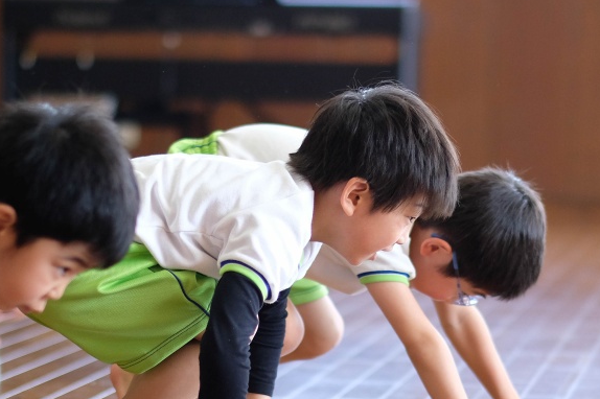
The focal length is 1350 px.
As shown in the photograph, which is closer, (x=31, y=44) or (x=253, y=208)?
(x=253, y=208)

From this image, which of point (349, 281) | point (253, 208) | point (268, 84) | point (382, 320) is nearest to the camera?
point (253, 208)

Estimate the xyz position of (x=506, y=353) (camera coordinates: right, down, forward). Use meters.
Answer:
(0.45, 0.34, 2.96)

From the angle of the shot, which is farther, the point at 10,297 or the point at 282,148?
the point at 282,148

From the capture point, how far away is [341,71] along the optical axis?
6.20 meters

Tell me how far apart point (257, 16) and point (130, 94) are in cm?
81

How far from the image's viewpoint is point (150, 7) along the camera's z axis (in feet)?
20.0

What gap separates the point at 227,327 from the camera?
1613mm

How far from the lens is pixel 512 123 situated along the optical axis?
6.94m

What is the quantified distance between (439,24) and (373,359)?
14.0 feet

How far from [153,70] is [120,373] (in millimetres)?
4175

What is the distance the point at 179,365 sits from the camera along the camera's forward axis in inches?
73.2

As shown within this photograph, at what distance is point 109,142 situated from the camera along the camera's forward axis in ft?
4.74

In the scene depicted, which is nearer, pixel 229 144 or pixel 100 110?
pixel 100 110

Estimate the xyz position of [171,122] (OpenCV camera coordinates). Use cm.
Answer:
(-61, -37, 646)

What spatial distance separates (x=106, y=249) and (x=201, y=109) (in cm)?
534

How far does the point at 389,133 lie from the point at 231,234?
25 cm

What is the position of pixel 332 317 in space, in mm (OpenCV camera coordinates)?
(57, 203, 2328)

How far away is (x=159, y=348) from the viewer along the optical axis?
1.86 metres

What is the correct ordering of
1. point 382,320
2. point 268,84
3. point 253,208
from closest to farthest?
point 253,208, point 382,320, point 268,84

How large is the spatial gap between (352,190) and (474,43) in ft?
17.3

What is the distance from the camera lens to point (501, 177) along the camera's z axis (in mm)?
1983

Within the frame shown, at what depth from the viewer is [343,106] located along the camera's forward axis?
181cm
